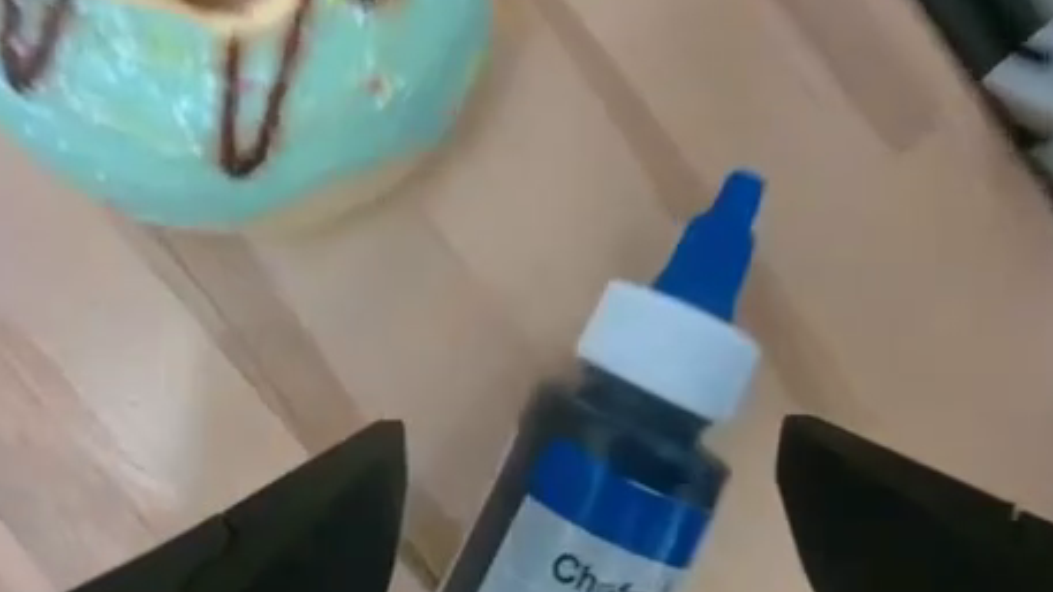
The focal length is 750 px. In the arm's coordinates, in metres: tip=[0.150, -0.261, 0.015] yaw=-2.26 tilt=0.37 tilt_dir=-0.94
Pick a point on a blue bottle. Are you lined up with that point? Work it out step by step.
Blue bottle: pixel (611, 503)
Spot straight below the gripper: (603, 445)
Gap right in the picture: about -0.002 m
Gap up in the picture: about -0.005 m
Picture right, in the arm's axes = (cos(yaw), sin(yaw)) = (cos(-2.26), sin(-2.26)) = (-0.636, -0.772)
Picture up, in the arm's axes = (-sin(yaw), cos(yaw)) = (0.772, -0.636)
Move = gap right * picture right + gap up * picture up = -0.002 * (-0.636, -0.772) + (-0.005) * (0.772, -0.636) = (-0.003, 0.005) m
Target = tip + move = (0.150, -0.261) + (-0.003, 0.005) = (0.147, -0.256) m
Distance to move = sqrt((-0.003)^2 + 0.005^2) = 0.006 m
Lined up (within 0.02 m)? 0.006 < 0.02, so yes
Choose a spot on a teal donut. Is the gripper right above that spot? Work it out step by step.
Teal donut: pixel (210, 33)
Spot straight below the gripper: (603, 445)
Gap right in the picture: about -0.059 m
Gap up in the picture: about 0.063 m
Picture right, in the arm's axes = (cos(yaw), sin(yaw)) = (cos(-2.26), sin(-2.26)) = (-0.636, -0.772)
Picture up, in the arm's axes = (-sin(yaw), cos(yaw)) = (0.772, -0.636)
Move = gap right * picture right + gap up * picture up = -0.059 * (-0.636, -0.772) + 0.063 * (0.772, -0.636) = (0.086, 0.005) m
Target = tip + move = (0.150, -0.261) + (0.086, 0.005) = (0.236, -0.256) m
Distance to move = sqrt(0.086^2 + 0.005^2) = 0.086 m
Lined up (within 0.02 m)? 0.086 >= 0.02, so no
